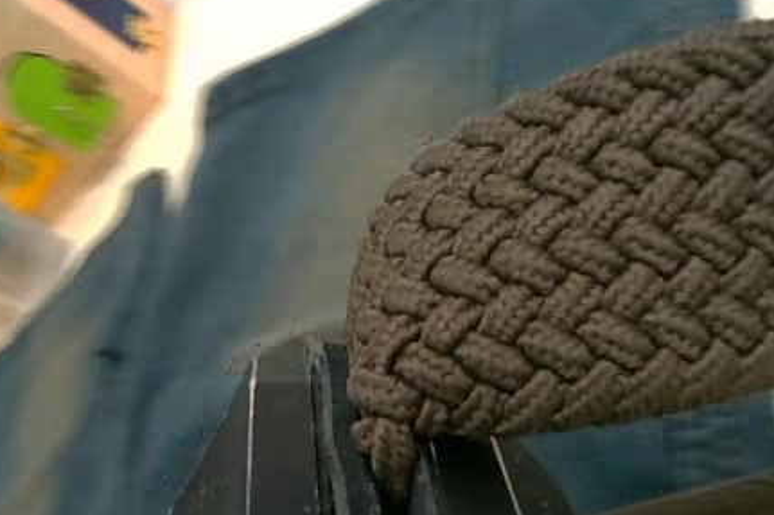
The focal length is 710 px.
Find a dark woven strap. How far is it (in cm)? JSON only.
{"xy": [659, 237], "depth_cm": 6.4}
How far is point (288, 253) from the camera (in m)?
0.318
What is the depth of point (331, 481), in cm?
6.4
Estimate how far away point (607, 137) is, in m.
0.066
